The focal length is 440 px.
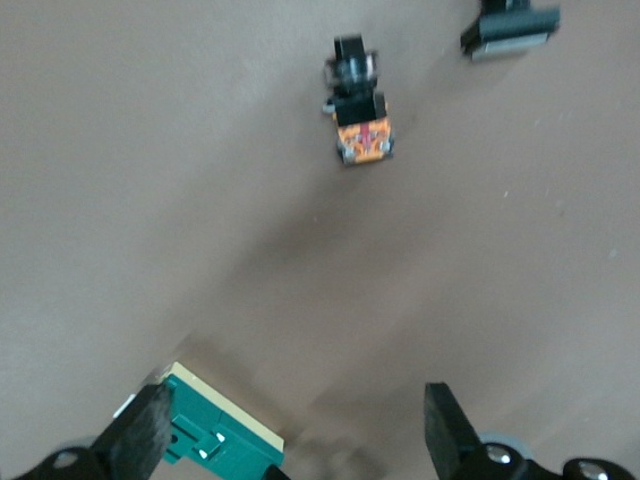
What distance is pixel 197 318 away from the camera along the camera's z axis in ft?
1.137

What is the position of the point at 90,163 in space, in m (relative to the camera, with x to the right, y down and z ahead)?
(-0.161, -0.053, 0.306)

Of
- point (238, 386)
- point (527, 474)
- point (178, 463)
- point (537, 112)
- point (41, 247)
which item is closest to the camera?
point (527, 474)

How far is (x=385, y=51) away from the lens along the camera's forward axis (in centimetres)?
28.8

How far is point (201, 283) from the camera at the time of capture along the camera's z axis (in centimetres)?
33.7

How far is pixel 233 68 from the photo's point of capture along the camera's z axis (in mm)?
289

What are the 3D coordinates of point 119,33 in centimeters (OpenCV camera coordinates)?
(-12.9, -13.3, 28.1)

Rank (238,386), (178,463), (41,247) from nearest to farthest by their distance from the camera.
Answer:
(41,247)
(238,386)
(178,463)

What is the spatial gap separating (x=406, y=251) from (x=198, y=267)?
0.158 m

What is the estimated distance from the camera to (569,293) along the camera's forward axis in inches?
13.75

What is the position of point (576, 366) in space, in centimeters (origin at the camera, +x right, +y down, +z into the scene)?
(22.0, 10.9, 37.2)

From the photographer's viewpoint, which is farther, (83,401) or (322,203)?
(83,401)

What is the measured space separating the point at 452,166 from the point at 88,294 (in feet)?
0.952

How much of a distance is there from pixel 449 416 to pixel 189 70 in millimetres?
262

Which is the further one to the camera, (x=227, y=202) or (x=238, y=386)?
(x=238, y=386)

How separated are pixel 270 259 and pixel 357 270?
67 millimetres

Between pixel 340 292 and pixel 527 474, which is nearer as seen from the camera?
pixel 527 474

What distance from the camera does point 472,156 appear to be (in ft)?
1.022

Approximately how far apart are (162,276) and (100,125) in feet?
0.382

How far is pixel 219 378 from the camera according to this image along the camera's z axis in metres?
0.365

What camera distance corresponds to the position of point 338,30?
28.3 centimetres

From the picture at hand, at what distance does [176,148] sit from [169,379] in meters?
0.176

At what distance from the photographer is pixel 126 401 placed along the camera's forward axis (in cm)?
37.0
